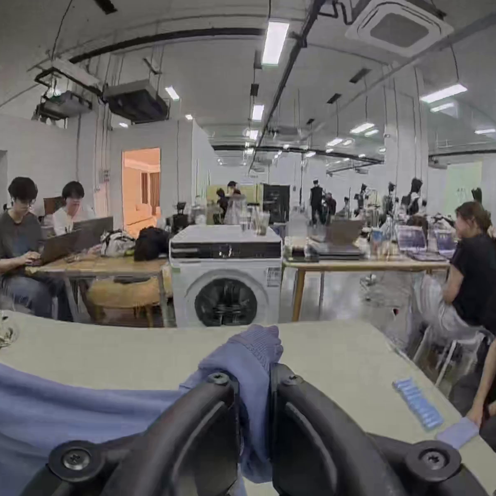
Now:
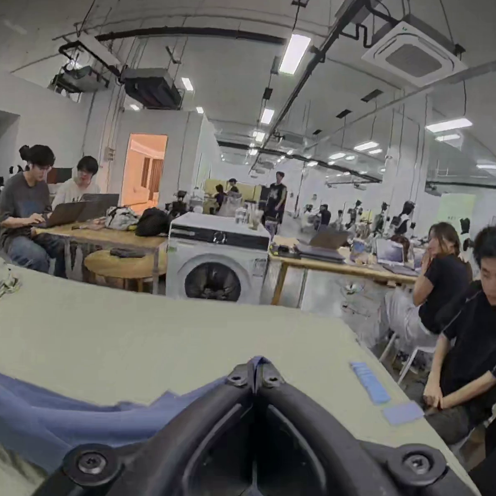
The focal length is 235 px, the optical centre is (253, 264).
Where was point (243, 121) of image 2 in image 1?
[234, 121]
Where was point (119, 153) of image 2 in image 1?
[113, 173]
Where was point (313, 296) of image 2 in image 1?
[332, 293]
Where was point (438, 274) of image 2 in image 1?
[468, 257]
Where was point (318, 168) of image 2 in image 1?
[316, 157]
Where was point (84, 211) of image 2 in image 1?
[77, 241]
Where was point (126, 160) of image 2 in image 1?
[122, 179]
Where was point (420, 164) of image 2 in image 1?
[420, 138]
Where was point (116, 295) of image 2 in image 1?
[119, 333]
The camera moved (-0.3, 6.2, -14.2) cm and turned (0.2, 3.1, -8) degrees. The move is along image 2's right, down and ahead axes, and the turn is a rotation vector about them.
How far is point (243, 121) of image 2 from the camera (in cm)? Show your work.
Same point in image 1: (234, 121)
Lens distortion: too large to triangulate
Depth ≈ 659.2 cm
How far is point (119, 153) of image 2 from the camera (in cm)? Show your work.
Same point in image 1: (113, 173)
Lens distortion: too large to triangulate
Depth ≈ 507.4 cm
